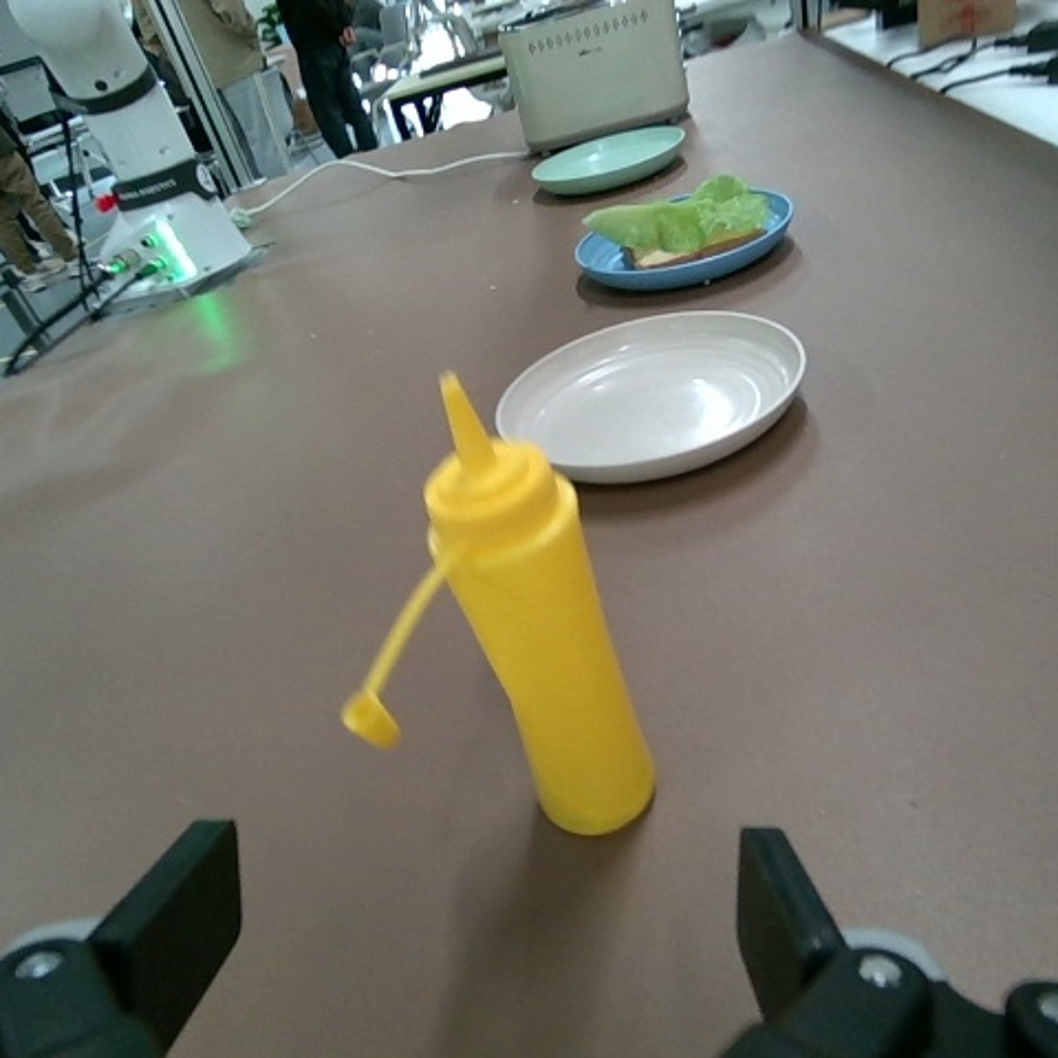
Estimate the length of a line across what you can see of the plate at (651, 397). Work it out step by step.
Real size ≈ 19.3 cm
Edge pixels: (503, 435), (805, 360)
Size in pixels = √((805 − 503)² + (435 − 360)²) = 311 px
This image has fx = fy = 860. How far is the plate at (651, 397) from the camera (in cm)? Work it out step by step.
Depth = focal length × real size ÷ size in pixels = 860 × 19.3 ÷ 311 = 53.4 cm
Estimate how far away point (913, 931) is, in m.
0.26
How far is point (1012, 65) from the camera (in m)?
1.06
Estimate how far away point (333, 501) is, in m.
0.58
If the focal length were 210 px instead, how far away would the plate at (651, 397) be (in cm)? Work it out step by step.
Depth = focal length × real size ÷ size in pixels = 210 × 19.3 ÷ 311 = 13.0 cm
